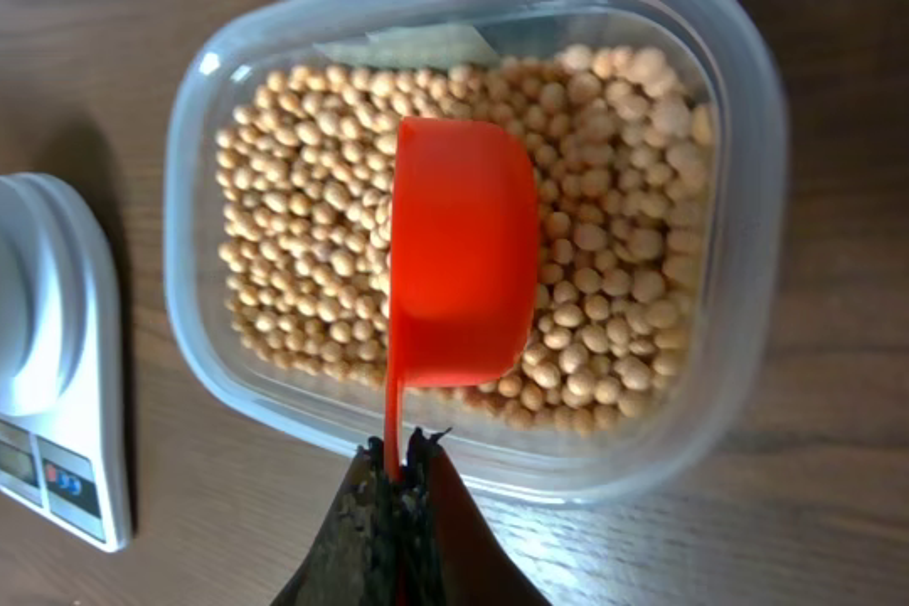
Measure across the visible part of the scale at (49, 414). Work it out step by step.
Actual size ≈ 22.2 cm
Edges: (29, 174), (66, 529)
Size in pixels = sqrt((66 - 29)^2 + (529 - 174)^2) = 357 px
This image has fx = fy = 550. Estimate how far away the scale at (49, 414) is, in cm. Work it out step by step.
Distance = focal length * actual size / size in pixels = 550 * 22.2 / 357 = 34.2 cm
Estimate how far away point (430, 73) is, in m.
0.149
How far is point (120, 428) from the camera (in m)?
0.312
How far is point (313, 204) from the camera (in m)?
0.168
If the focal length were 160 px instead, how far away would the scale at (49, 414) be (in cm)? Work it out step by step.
Distance = focal length * actual size / size in pixels = 160 * 22.2 / 357 = 9.9 cm
